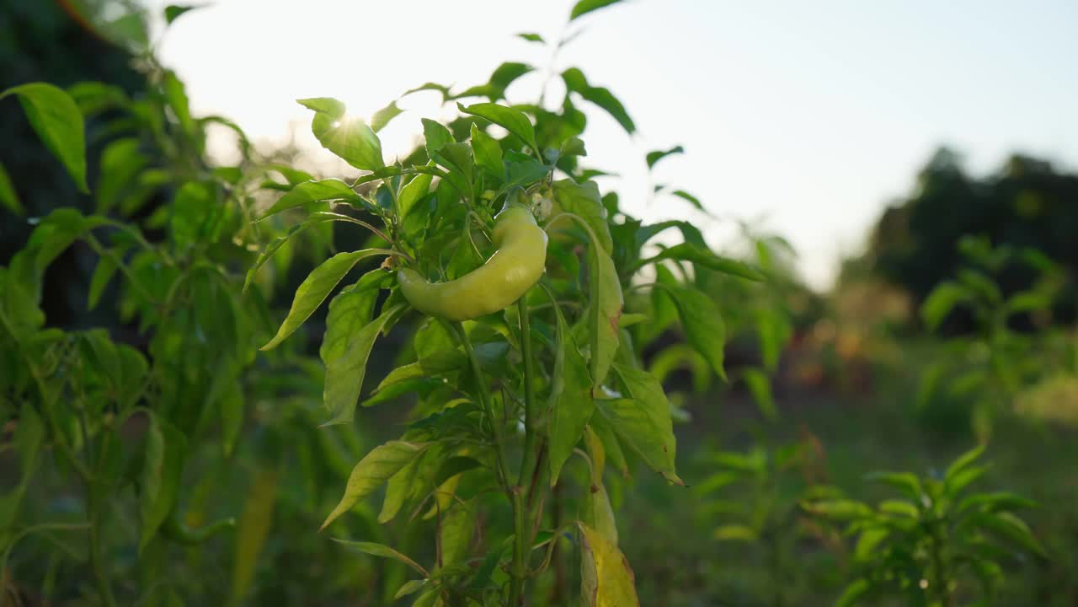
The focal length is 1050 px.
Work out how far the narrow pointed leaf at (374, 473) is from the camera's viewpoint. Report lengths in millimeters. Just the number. 723
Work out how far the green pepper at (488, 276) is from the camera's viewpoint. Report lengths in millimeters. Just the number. 609
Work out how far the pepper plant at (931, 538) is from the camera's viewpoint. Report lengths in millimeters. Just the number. 1180
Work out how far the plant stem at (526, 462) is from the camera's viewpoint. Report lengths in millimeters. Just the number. 744
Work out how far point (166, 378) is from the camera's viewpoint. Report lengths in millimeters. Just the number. 1066
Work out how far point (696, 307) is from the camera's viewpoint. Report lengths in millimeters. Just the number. 873
